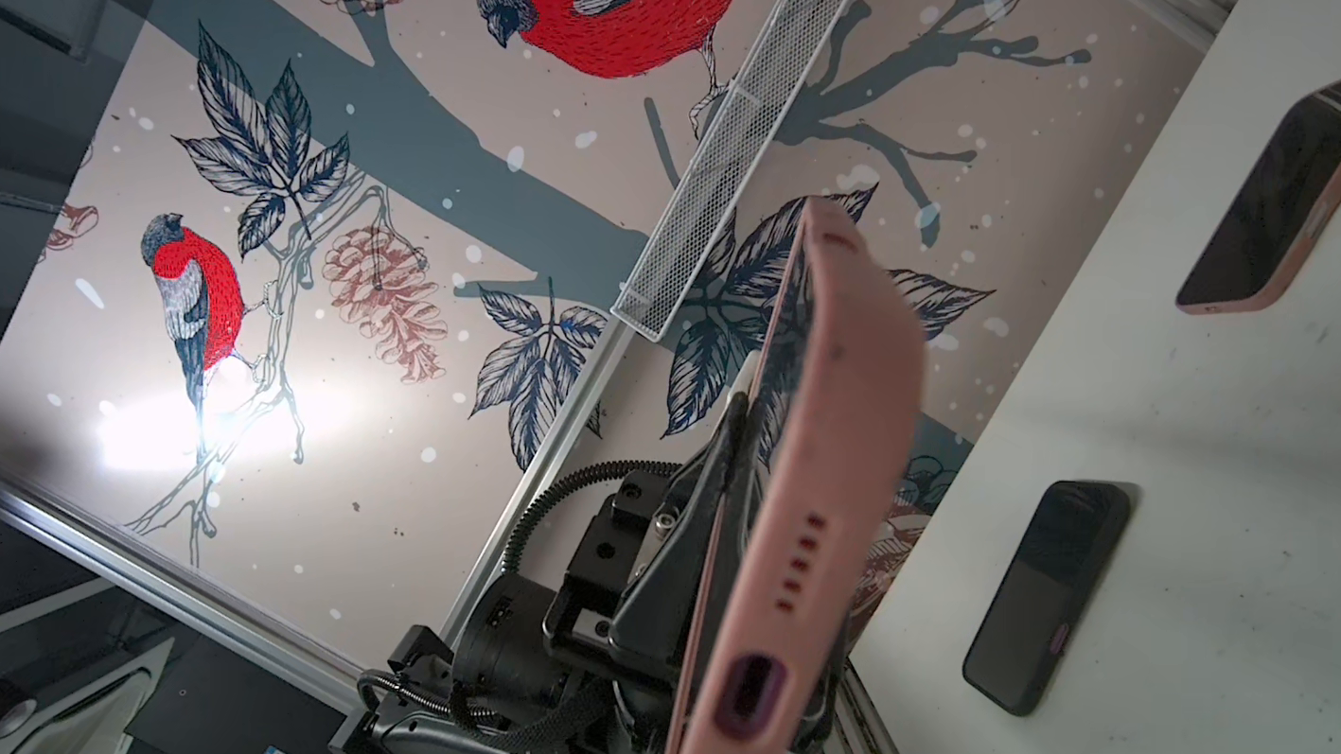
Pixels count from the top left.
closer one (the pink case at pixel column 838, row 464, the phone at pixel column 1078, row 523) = The pink case
